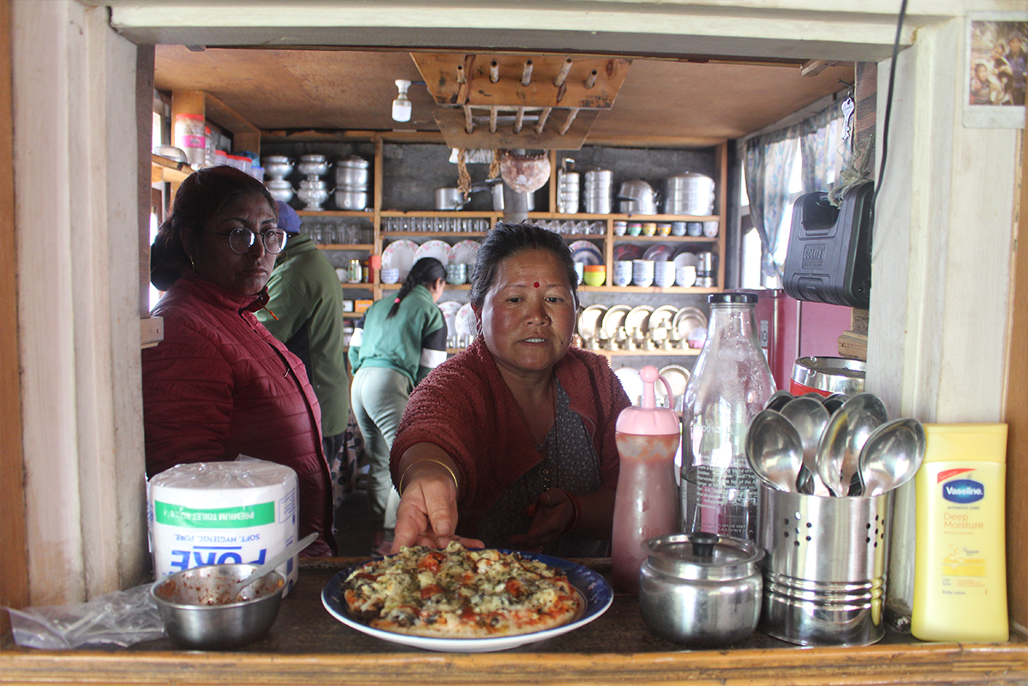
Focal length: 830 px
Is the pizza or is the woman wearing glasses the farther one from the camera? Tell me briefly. the woman wearing glasses
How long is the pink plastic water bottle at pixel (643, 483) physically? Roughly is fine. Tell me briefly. Somewhere around 0.23 m.
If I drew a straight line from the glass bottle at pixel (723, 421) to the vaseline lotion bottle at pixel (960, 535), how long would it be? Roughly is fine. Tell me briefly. About 0.25 m, straight-line.
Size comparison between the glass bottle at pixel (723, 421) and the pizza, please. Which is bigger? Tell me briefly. bigger is the glass bottle
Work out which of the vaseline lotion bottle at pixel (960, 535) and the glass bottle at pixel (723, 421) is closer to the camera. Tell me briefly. Closer: the vaseline lotion bottle
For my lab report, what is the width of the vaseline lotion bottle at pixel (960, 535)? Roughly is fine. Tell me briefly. 0.08 m, roughly.
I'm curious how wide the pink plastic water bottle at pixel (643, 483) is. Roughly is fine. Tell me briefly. The pink plastic water bottle at pixel (643, 483): about 0.06 m.
